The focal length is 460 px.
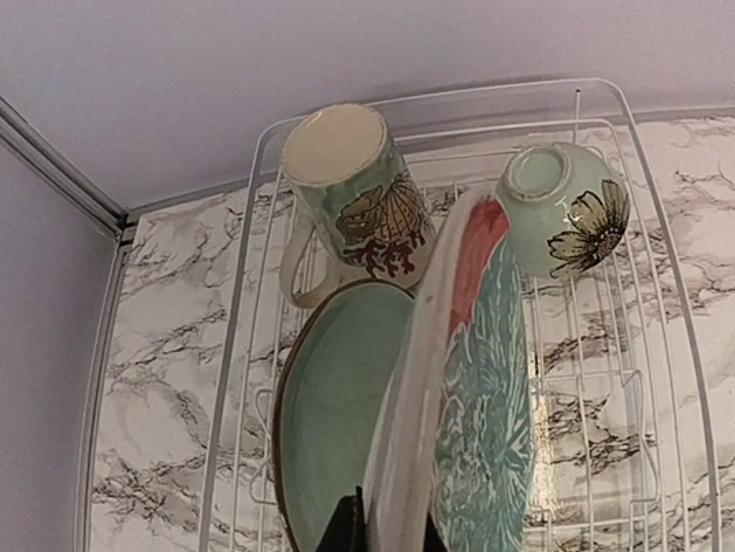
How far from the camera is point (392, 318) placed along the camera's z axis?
24.2 centimetres

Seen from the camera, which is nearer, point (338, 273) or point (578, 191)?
point (578, 191)

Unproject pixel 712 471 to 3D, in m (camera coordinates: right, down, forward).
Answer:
(0.267, 0.153, 0.268)

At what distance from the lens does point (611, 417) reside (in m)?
0.31

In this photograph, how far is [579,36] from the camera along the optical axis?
360mm

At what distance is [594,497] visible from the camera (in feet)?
0.96

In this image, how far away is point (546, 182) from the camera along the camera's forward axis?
12.35 inches

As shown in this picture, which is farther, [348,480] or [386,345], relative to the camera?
[386,345]

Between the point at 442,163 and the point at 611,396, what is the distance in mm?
279

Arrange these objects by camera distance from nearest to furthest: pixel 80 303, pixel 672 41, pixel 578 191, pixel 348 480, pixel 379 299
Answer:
pixel 348 480 → pixel 379 299 → pixel 578 191 → pixel 672 41 → pixel 80 303

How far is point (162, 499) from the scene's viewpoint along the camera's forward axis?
0.39 metres

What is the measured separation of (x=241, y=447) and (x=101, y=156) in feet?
1.28

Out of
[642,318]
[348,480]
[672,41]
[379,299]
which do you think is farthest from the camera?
[672,41]

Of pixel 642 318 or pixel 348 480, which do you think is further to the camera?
pixel 642 318

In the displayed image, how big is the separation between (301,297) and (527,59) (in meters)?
0.31

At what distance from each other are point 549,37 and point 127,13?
1.261 ft

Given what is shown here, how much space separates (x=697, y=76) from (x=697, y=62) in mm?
20

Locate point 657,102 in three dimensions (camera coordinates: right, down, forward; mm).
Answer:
(320, -192, 417)

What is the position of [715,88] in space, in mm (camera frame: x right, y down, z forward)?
(388, -210, 386)

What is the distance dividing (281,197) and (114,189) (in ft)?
0.84

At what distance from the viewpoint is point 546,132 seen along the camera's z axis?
44.6 cm

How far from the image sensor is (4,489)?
355 millimetres

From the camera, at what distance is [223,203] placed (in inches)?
20.77
